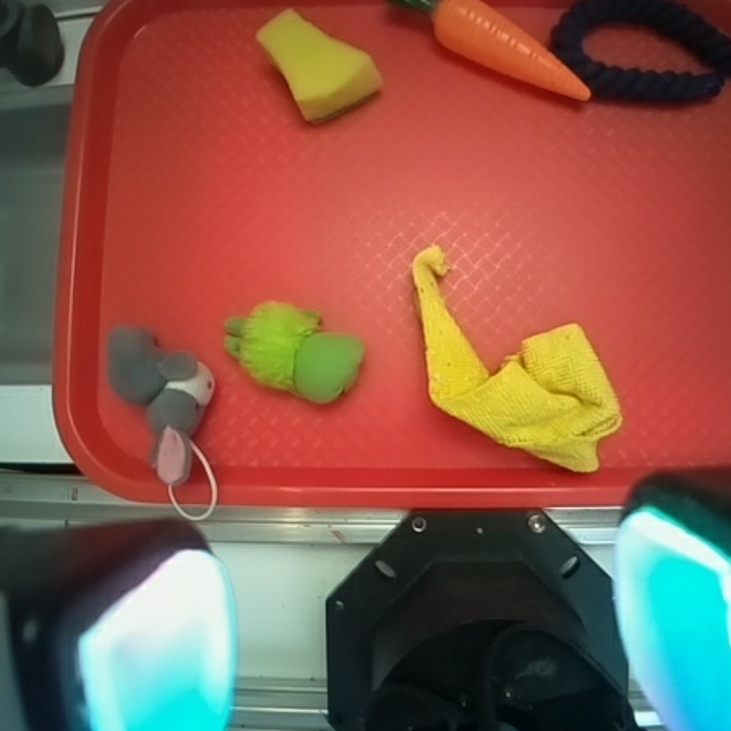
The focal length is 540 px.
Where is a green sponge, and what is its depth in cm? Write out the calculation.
Position in the image: (316, 65)
Opposite edges: (284, 80), (345, 43)
Apparent span = √((345 - 284)² + (80 - 43)²) = 71 px
True span ≈ 3.9 cm
Depth = focal length · true span / apparent span = 540 · 3.9 / 71 = 29.7 cm
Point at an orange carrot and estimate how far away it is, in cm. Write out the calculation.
Position in the image: (506, 46)
Opposite edges: (474, 63), (502, 15)
Apparent span = √((502 - 474)² + (63 - 15)²) = 56 px
True span ≈ 2.9 cm
Depth = focal length · true span / apparent span = 540 · 2.9 / 56 = 28.0 cm
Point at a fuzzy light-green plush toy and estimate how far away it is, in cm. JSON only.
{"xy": [297, 352], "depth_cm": 26.8}
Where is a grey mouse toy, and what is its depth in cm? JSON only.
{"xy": [159, 393], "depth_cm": 26.2}
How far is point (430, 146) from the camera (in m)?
0.30
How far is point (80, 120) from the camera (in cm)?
28.5
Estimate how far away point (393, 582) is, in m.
0.27
